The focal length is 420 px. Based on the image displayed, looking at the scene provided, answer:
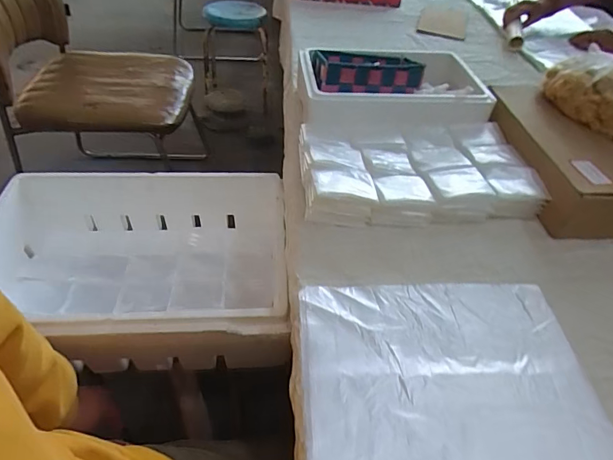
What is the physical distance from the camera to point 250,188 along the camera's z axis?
77.3cm

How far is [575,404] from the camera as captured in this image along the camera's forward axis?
423 millimetres

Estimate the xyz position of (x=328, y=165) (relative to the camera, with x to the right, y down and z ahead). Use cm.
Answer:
(3.1, -9.2, 60.7)

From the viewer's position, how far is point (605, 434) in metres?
0.406

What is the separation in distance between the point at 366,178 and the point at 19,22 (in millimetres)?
1112

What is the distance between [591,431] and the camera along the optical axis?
40.4 cm

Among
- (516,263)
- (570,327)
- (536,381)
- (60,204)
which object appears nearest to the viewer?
(536,381)

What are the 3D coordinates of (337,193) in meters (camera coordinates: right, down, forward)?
(0.042, -0.048, 0.564)

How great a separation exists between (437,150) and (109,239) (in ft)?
2.038

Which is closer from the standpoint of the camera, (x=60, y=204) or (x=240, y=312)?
(x=240, y=312)

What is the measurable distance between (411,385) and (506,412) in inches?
3.68

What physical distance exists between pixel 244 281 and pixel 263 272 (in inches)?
1.42

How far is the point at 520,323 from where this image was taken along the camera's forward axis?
19.13 inches

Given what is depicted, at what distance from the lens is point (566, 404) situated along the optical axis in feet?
1.385

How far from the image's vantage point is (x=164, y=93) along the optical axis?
118.3 cm

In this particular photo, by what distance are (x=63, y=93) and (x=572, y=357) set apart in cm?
124.5

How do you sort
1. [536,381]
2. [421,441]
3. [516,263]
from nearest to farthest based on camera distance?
[421,441]
[536,381]
[516,263]

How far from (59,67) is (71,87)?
8.2 centimetres

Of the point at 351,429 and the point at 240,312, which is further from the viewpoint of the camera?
the point at 240,312

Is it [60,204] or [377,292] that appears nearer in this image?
[377,292]

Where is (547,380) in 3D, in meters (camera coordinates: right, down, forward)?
(0.254, 0.159, 0.440)

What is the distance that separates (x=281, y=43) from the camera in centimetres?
204.6

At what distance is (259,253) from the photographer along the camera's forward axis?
0.766 metres
